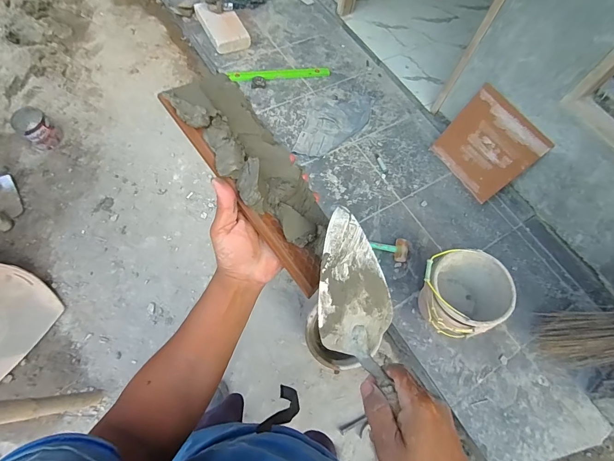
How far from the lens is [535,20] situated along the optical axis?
1.307m

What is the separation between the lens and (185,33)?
2119mm

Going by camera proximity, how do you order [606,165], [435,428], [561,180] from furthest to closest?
1. [561,180]
2. [606,165]
3. [435,428]

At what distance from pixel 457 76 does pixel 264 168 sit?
1689 millimetres

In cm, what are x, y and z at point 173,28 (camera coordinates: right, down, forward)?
(-86.5, -130.3, 215.3)

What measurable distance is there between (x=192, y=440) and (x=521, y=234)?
1.721 metres

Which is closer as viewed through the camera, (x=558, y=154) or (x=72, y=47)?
(x=558, y=154)

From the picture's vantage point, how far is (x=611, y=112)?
1253 millimetres

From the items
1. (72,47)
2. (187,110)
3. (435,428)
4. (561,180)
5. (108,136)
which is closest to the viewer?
(435,428)

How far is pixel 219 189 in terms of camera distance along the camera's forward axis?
0.327 m

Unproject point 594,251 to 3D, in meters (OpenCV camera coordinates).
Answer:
(1.259, 0.094, 1.460)

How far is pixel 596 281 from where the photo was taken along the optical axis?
1.492 metres

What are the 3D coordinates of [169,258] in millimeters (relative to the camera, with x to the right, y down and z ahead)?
(-645, 131, 1567)

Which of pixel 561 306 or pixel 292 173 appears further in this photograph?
pixel 561 306

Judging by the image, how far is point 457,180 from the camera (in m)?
1.766

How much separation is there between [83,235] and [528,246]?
2.134 metres

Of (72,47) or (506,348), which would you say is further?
(72,47)

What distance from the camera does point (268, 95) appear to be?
186.6 cm

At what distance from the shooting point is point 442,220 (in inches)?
63.91

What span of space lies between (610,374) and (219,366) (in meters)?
1.720

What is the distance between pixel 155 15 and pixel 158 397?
2589mm

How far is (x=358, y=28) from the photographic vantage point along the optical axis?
2196 mm

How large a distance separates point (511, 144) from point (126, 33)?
231.4 cm
